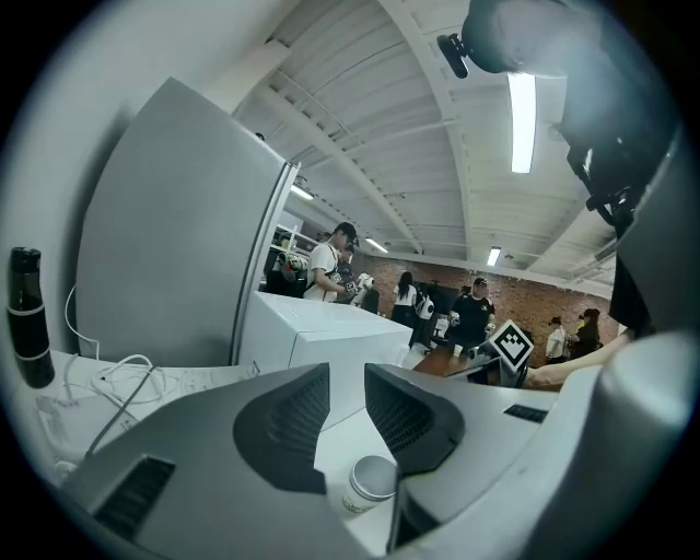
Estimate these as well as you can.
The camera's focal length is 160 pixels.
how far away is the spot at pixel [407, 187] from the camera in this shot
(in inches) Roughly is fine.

100 in.

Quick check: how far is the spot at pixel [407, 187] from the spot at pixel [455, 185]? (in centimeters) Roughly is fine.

80 cm.

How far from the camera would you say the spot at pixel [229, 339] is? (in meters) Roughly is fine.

0.49 m.

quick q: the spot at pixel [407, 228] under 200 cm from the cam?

No.

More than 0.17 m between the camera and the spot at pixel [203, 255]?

Yes.

